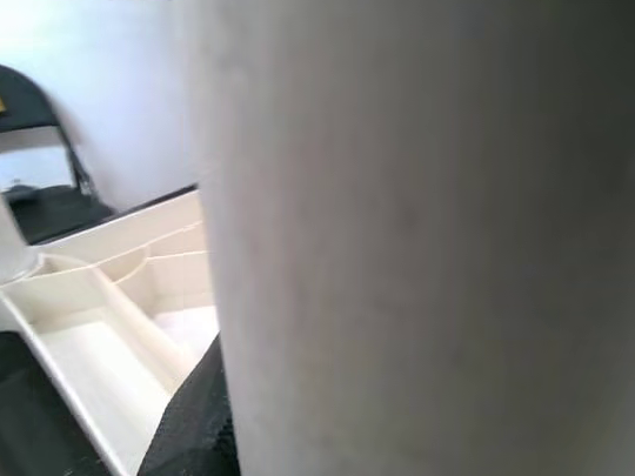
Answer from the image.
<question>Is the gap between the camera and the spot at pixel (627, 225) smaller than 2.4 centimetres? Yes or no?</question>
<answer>No.</answer>
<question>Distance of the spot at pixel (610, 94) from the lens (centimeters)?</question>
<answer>3.7</answer>
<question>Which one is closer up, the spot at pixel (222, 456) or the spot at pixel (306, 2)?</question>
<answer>spot at pixel (306, 2)</answer>
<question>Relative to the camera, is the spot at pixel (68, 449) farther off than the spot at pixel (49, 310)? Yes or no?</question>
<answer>No.</answer>
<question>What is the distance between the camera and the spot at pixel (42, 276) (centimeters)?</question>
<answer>31.8</answer>
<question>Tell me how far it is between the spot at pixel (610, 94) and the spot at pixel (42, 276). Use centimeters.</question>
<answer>35.0</answer>
